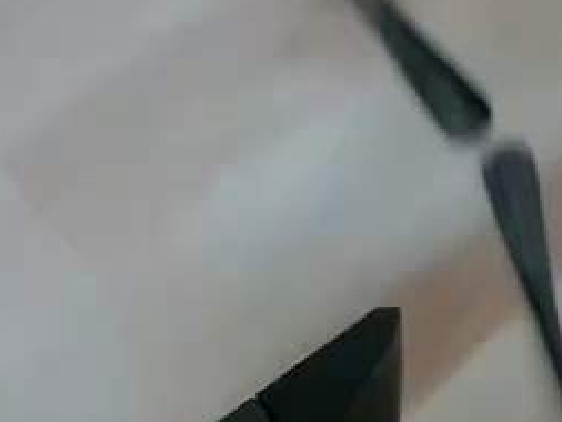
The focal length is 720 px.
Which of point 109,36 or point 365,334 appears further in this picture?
point 109,36

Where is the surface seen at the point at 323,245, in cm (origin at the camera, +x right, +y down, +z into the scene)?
(1.3, 1.0, 21.7)

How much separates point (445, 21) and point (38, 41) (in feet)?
0.383

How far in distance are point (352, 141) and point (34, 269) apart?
0.094m

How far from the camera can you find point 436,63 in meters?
0.220

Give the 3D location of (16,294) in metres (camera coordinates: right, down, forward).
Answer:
(-0.069, 0.023, 0.217)

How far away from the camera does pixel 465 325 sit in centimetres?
21.5

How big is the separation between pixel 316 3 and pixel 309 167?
0.050 meters

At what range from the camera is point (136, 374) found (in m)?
0.216

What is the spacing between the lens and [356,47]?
221 mm

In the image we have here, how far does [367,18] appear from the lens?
0.221 meters

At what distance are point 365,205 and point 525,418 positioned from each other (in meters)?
0.083

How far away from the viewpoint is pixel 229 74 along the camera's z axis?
0.221 metres

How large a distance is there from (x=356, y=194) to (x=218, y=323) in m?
0.054

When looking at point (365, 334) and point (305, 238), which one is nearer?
point (365, 334)

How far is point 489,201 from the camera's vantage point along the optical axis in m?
0.218

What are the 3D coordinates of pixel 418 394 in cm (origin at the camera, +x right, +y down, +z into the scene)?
(4.1, 5.6, 21.4)

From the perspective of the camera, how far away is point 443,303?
0.709 feet

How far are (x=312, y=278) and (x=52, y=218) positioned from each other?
73mm

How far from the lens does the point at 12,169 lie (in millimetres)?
219
